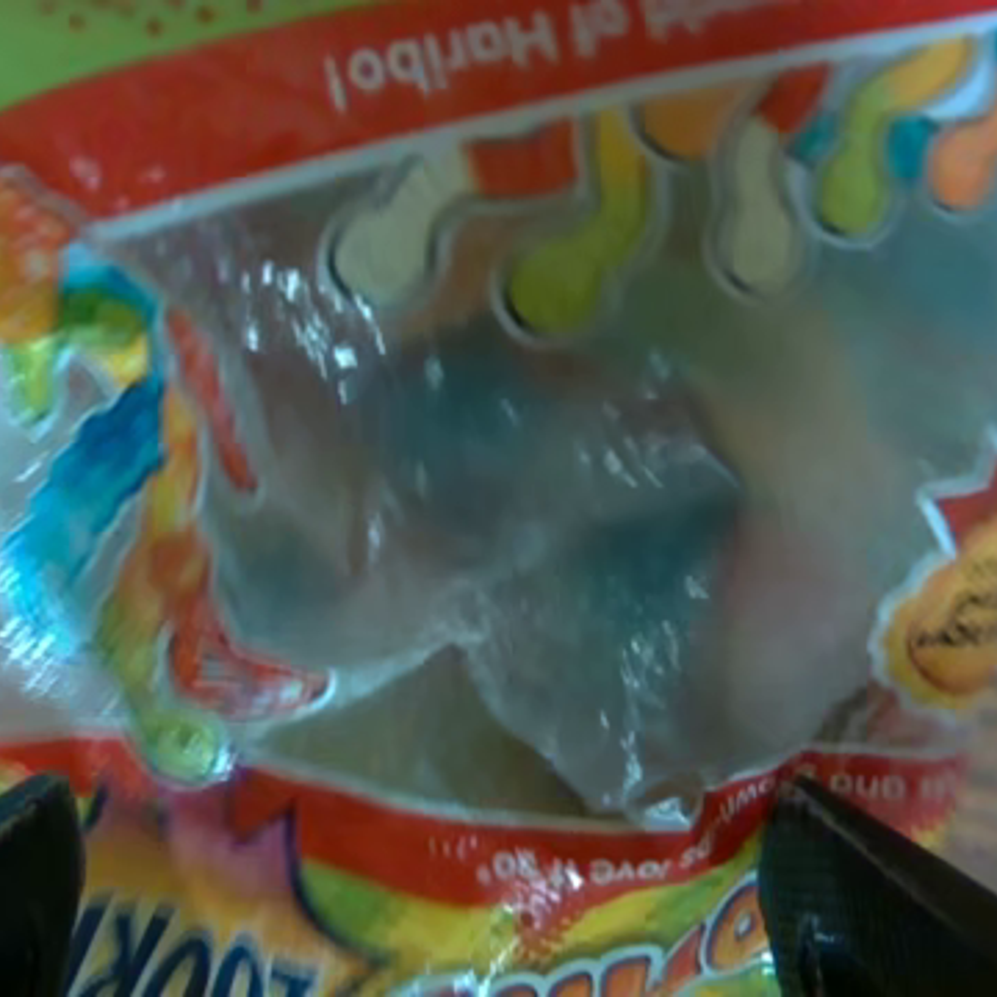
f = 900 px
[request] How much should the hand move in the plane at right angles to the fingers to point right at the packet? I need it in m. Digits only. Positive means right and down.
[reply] [+0.001, -0.048]
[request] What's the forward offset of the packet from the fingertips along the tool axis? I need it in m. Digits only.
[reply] 0.014
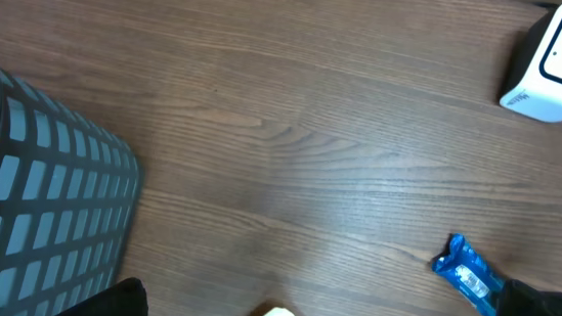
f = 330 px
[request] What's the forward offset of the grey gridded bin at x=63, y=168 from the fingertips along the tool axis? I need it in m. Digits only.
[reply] 0.151
